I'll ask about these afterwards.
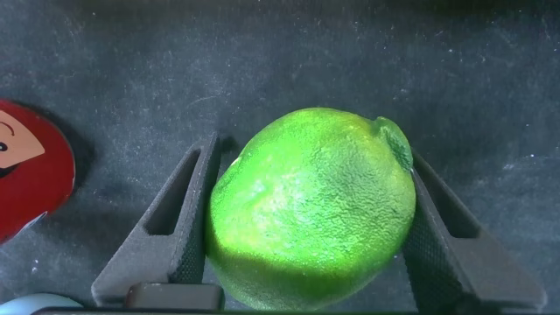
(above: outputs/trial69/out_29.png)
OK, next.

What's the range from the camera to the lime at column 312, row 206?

0.08 meters

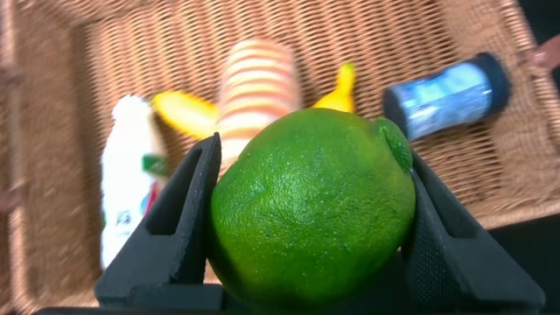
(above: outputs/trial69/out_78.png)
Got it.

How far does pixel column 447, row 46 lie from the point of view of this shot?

0.27 meters

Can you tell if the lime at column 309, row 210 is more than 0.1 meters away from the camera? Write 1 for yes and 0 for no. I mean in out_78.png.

0

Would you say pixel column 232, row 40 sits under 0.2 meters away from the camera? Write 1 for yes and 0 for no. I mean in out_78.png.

0

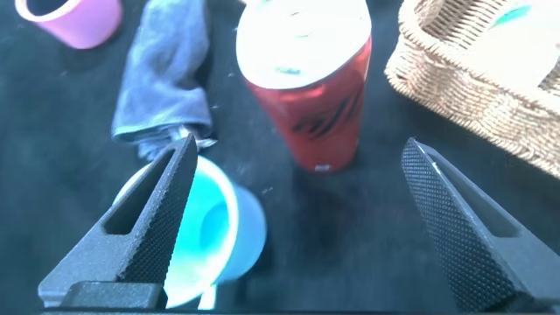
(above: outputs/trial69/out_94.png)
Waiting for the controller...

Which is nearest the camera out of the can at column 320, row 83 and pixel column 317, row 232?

the can at column 320, row 83

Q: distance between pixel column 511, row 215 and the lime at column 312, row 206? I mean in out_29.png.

0.11 meters

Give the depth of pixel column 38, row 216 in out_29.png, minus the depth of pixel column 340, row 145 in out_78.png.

0.03 meters

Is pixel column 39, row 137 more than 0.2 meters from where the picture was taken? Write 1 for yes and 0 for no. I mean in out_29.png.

0

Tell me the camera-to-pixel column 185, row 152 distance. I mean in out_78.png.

0.28 meters

